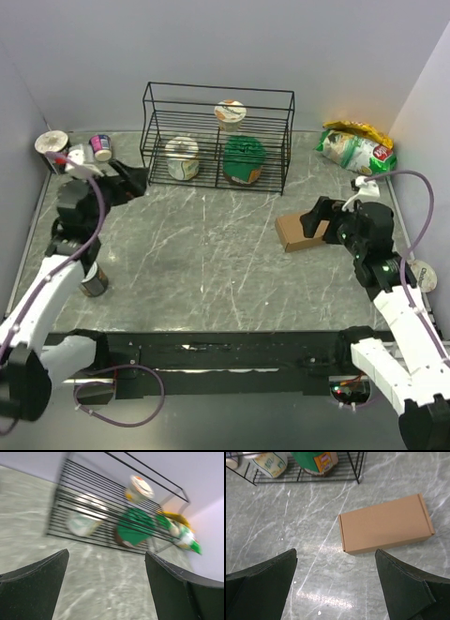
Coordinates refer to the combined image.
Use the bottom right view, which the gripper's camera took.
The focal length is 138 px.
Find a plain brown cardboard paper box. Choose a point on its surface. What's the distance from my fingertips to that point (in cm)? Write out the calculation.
Where the fingertips would meet: at (335, 552), depth ≈ 14.9 cm
Plain brown cardboard paper box: at (384, 528), depth ≈ 28.0 cm
Ahead = object depth - fingertip depth = 28.0 - 14.9 = 13.1 cm
Right of the fingertips ≈ 9.6 cm
Down from the fingertips ≈ -3.2 cm
Distance = √(ahead² + right² + down²) = √(13.1² + 9.6² + (-3.2)²) = 16.6 cm
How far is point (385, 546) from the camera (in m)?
0.292
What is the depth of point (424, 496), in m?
0.324
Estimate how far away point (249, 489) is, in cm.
55.4
